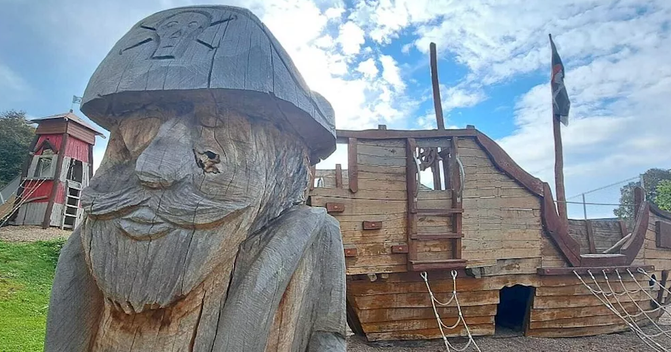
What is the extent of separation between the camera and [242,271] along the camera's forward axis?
1190 mm

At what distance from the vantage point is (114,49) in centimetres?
131

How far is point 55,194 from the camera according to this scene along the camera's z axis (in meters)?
14.3

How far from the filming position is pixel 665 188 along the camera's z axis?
16670 mm

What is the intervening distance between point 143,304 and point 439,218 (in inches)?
205

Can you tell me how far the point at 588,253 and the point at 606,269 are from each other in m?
1.16

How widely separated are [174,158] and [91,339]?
1.87 ft

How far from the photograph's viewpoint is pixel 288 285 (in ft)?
4.00

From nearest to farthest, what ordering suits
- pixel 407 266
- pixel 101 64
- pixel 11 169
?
pixel 101 64 → pixel 407 266 → pixel 11 169

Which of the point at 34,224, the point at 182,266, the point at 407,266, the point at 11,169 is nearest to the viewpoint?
the point at 182,266

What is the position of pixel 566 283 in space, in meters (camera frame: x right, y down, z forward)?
(3.44, 1.62, 6.42)

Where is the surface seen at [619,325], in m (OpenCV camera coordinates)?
(4.70, 2.49, 7.14)

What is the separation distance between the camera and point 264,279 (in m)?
1.11

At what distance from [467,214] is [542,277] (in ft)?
5.19

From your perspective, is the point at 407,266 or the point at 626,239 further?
the point at 626,239

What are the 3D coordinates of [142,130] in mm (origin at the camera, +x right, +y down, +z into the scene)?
(-592, -139, 1267)

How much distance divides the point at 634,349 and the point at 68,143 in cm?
1699

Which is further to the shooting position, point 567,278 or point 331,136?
point 567,278

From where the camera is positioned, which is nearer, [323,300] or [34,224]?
[323,300]

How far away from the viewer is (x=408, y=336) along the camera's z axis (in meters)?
5.91

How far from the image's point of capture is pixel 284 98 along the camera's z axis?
1.23 m

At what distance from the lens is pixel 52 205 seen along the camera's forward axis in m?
14.1

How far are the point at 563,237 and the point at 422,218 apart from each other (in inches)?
89.3
